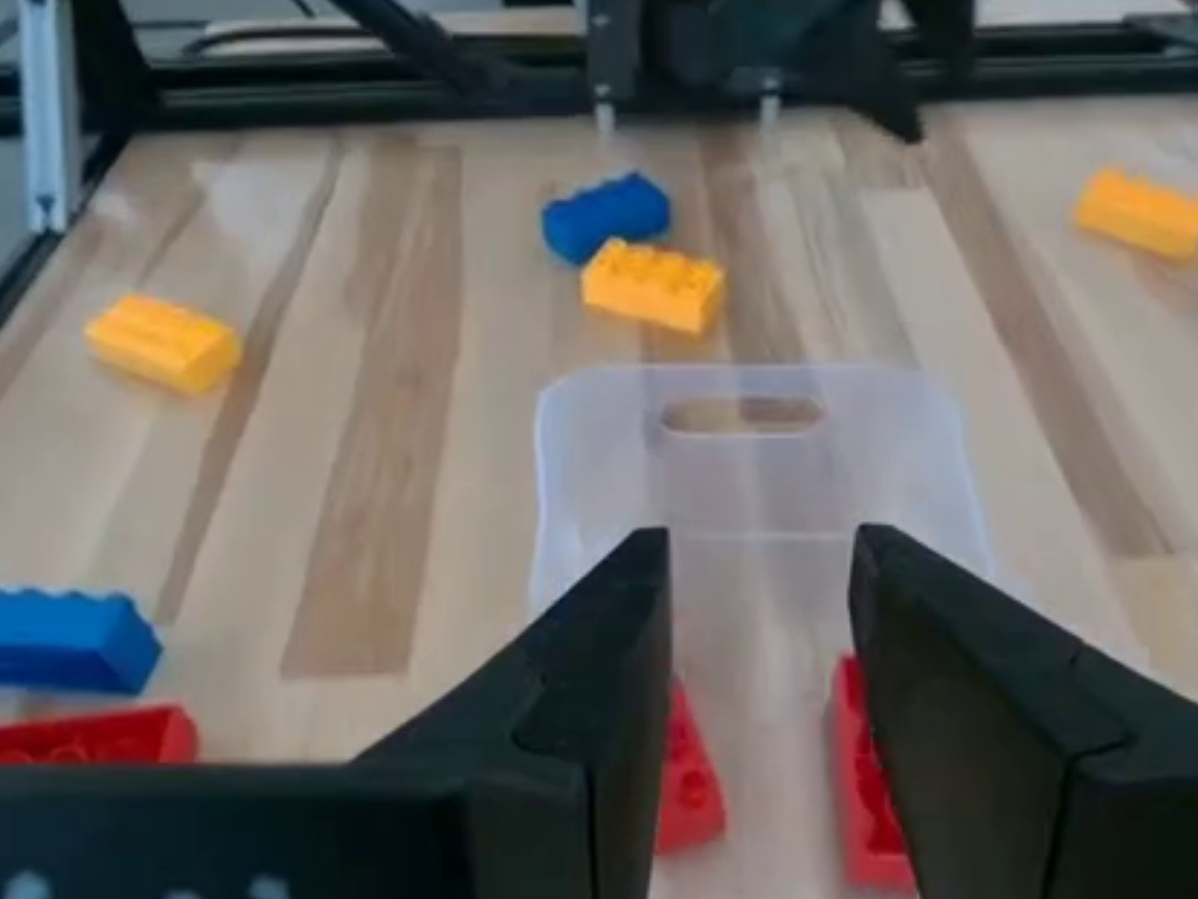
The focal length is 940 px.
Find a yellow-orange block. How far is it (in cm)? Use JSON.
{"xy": [155, 334], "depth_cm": 43.4}
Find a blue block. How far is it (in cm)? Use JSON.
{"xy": [39, 639], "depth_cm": 30.7}
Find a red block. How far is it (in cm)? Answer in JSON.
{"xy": [149, 735], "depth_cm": 29.4}
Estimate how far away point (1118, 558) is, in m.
0.364
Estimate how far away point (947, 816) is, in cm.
7.6
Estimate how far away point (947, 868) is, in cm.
7.7
